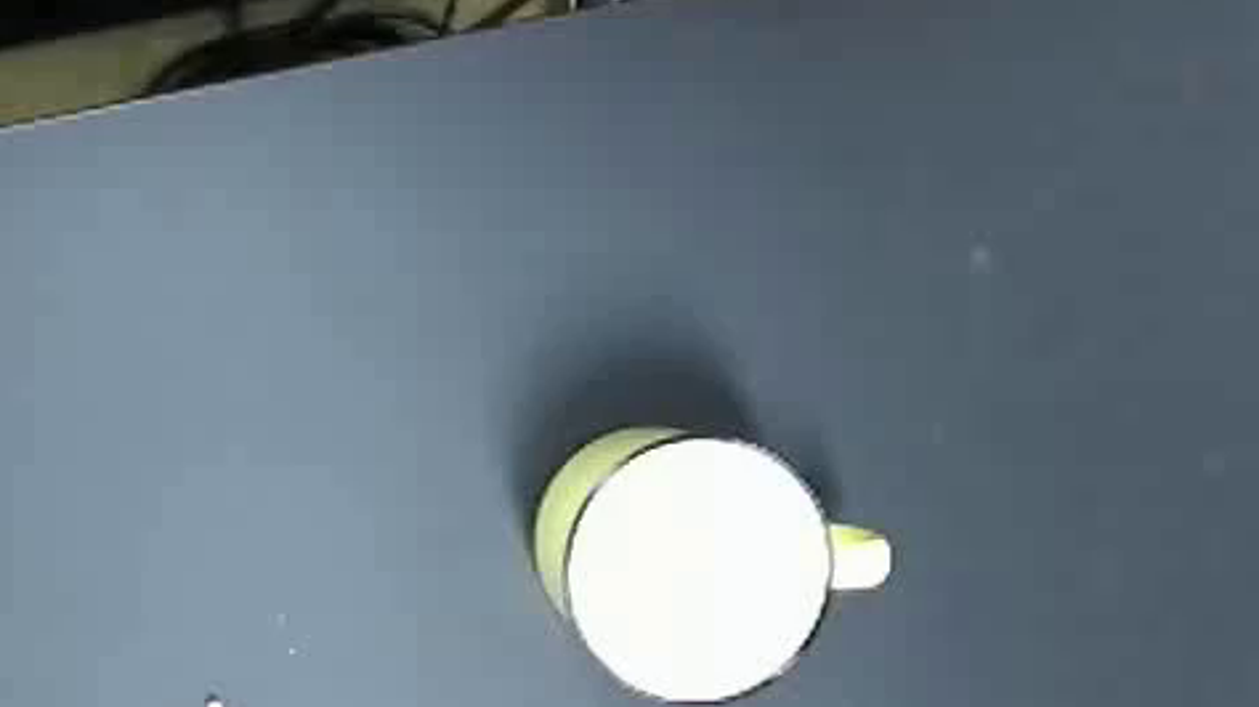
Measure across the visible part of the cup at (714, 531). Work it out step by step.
Actual size ≈ 9.2 cm
Edges: (592, 654), (784, 462)
Size in pixels = sqrt((784 - 592)^2 + (654 - 462)^2) = 272 px
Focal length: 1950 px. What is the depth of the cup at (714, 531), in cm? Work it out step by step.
Distance from the camera = focal length * actual size / size in pixels = 1950 * 9.2 / 272 = 66.0 cm
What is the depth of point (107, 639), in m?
0.75
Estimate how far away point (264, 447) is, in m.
0.74
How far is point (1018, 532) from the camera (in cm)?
77.5
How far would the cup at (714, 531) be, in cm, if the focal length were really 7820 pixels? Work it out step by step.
Distance from the camera = focal length * actual size / size in pixels = 7820 * 9.2 / 272 = 264.5 cm
